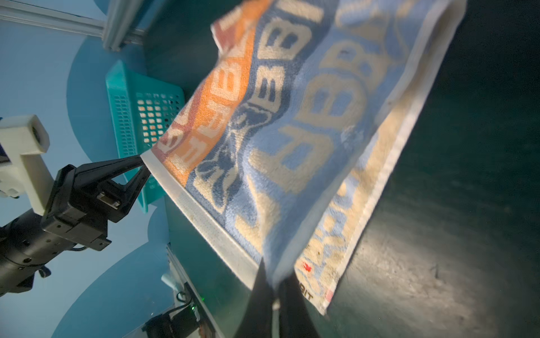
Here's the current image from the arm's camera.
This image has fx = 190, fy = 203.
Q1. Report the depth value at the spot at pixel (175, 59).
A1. about 38.7 cm

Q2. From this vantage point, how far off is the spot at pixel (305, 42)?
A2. about 13.7 cm

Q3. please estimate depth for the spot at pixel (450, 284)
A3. about 12.3 cm

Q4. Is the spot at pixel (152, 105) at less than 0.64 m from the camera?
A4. yes

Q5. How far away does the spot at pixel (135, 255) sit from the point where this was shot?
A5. about 71.3 cm

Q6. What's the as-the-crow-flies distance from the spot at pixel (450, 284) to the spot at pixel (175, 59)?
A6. about 48.8 cm

